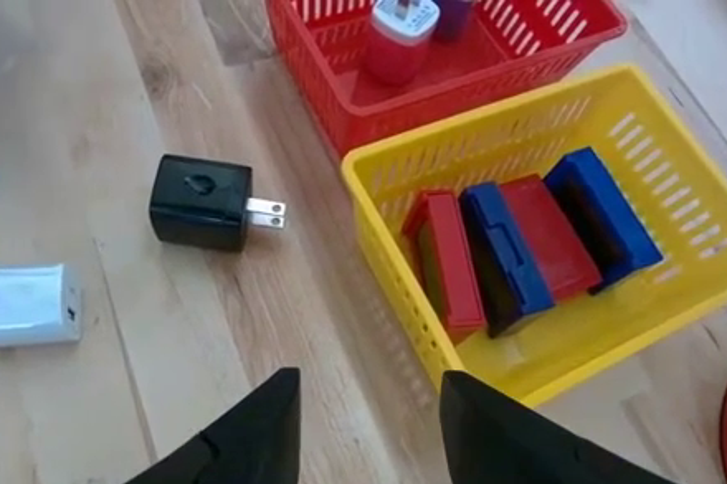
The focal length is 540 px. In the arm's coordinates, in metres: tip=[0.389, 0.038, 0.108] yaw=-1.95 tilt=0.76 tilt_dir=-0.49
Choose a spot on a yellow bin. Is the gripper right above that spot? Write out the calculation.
Yellow bin: at (719, 248)
Going straight down, the gripper lands at: (317, 458)
Gap right in the picture ≈ 0.169 m
Gap up in the picture ≈ 0.086 m
Picture right, in the arm's axes = (cos(yaw), sin(yaw)) = (cos(-1.95), sin(-1.95)) = (-0.370, -0.929)
Picture up, in the arm's axes = (-sin(yaw), cos(yaw)) = (0.929, -0.370)
Move = gap right × picture right + gap up × picture up = 0.169 × (-0.370, -0.929) + 0.086 × (0.929, -0.370) = (0.017, -0.189) m
Goal = tip + move = (0.389, 0.038) + (0.017, -0.189) = (0.406, -0.151) m
Length of the move = √(0.017² + (-0.189)²) = 0.190 m
Lined up (within 0.02 m)? 0.190 ≥ 0.02, so no
